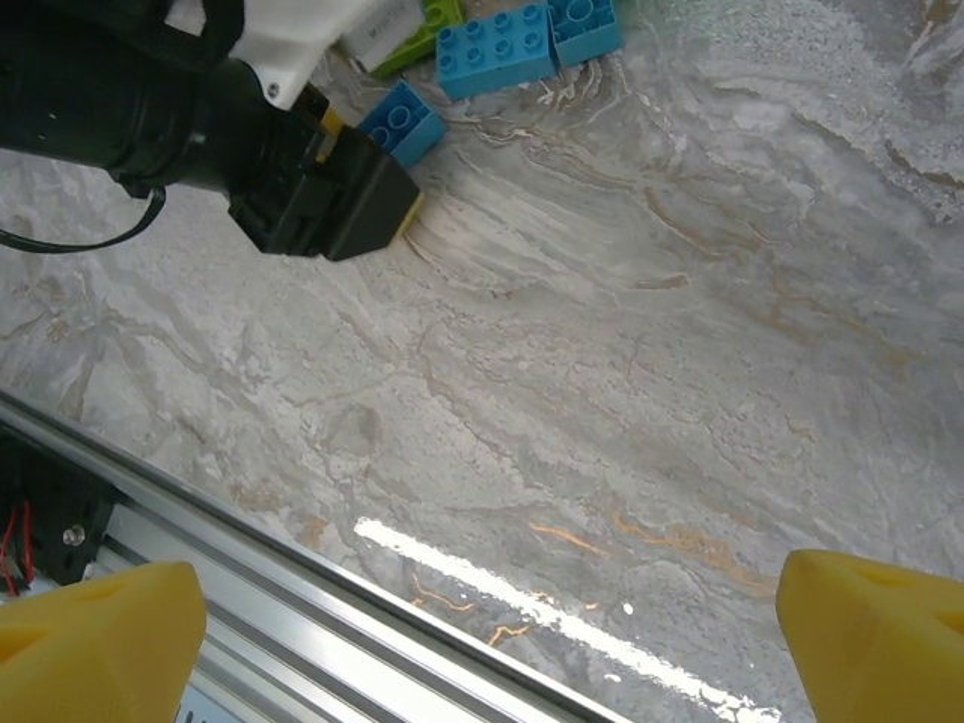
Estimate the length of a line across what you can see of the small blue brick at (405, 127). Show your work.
Physical span ≈ 3.7 cm
Endpoints: (379, 102), (428, 149)
Span in pixels = √((428 − 379)² + (149 − 102)²) = 68 px
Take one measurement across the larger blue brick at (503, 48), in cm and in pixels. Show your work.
Physical span ≈ 6.2 cm
Endpoints: (437, 65), (548, 38)
Span in pixels = √((548 − 437)² + (65 − 38)²) = 114 px
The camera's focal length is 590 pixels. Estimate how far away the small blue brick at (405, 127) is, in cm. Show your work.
Depth = focal length × physical span / span in pixels = 590 × 3.7 / 68 = 32.1 cm
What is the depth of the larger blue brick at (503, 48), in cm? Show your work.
Depth = focal length × physical span / span in pixels = 590 × 6.2 / 114 = 32.1 cm
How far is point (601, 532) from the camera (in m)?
0.278
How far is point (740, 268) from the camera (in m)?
0.273
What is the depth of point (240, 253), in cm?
37.8
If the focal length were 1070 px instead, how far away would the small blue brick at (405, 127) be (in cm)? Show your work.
Depth = focal length × physical span / span in pixels = 1070 × 3.7 / 68 = 58.2 cm
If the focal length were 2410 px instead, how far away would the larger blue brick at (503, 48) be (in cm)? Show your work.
Depth = focal length × physical span / span in pixels = 2410 × 6.2 / 114 = 131.1 cm
